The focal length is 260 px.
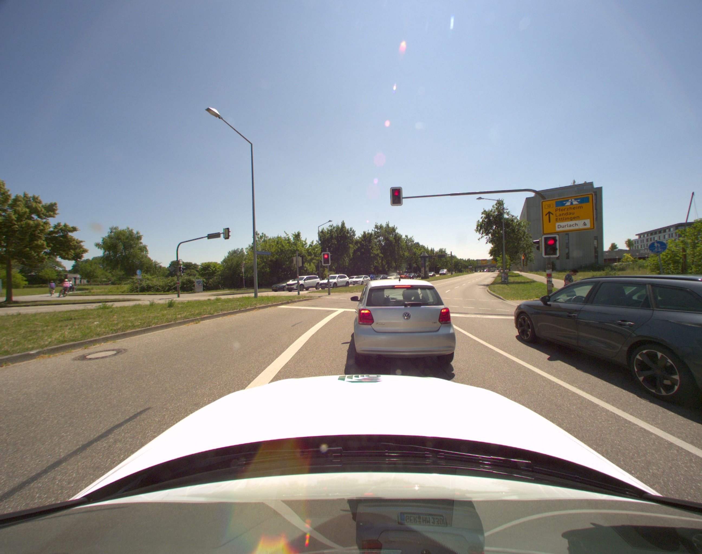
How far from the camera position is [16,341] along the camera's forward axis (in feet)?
19.4

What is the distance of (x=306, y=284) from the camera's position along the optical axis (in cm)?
2872

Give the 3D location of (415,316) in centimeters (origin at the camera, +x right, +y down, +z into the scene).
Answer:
(92, 62, 408)

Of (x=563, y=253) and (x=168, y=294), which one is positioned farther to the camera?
(x=563, y=253)

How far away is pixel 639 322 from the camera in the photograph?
130 inches

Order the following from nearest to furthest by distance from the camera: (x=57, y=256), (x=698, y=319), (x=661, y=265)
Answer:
(x=698, y=319) < (x=661, y=265) < (x=57, y=256)

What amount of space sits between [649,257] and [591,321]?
16.2 meters

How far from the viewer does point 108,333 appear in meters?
6.68

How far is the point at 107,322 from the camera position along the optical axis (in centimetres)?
814

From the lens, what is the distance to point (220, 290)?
108ft

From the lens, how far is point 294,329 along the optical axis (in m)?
7.52

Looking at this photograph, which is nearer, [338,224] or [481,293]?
[481,293]

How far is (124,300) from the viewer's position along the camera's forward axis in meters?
23.5

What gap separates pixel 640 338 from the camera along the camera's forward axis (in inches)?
133

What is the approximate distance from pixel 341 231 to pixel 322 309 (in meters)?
34.7

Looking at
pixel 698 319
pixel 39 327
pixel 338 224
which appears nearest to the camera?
pixel 698 319

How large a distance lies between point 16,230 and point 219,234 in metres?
15.0

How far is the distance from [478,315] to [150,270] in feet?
207

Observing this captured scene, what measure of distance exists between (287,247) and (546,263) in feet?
261

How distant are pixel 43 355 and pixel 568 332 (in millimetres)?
9947

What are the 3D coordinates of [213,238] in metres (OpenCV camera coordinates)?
(-12.88, -3.26, 23.80)

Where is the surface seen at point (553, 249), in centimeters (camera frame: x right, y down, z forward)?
(5943, -761, 7907)
